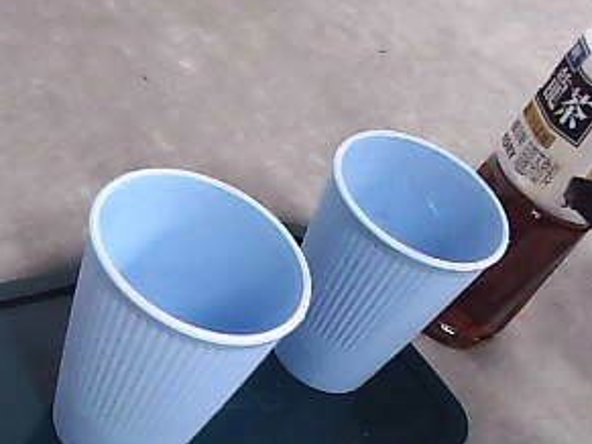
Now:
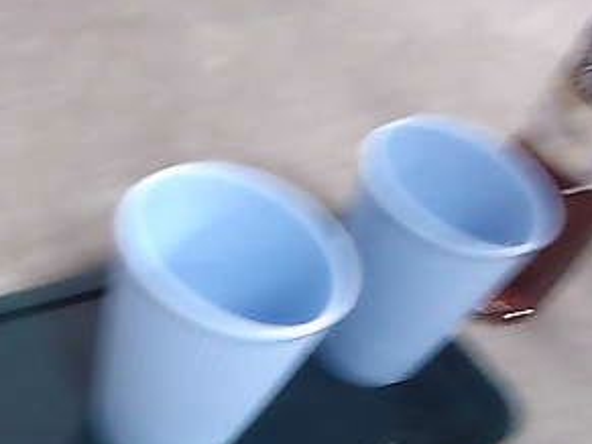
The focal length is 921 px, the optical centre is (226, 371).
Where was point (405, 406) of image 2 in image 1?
[355, 416]
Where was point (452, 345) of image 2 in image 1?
[403, 357]
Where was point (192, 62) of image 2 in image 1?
[164, 62]
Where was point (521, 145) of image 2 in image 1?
[485, 168]
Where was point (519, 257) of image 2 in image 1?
[474, 273]
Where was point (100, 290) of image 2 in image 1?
[63, 287]
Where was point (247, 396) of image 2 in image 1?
[204, 402]
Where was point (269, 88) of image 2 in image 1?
[240, 93]
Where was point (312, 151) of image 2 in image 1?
[279, 158]
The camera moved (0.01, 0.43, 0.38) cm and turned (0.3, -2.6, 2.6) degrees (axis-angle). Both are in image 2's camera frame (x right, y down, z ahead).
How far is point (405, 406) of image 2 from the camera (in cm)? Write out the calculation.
In image 1: (355, 416)
Lens distortion: small
With the camera's turn undone = (355, 416) rotated by (-0.3, 2.6, -2.6) degrees = (400, 414)
Shift in y = 414 - 406 = 8 px, too small to triangulate
Estimated depth ≈ 45.1 cm
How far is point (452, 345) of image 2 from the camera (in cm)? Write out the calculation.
In image 1: (403, 357)
Lens distortion: small
With the camera's turn undone = (403, 357) rotated by (-0.3, 2.6, -2.6) degrees = (446, 353)
Shift in y = 353 - 345 = 8 px, too small to triangulate
Estimated depth ≈ 48.9 cm
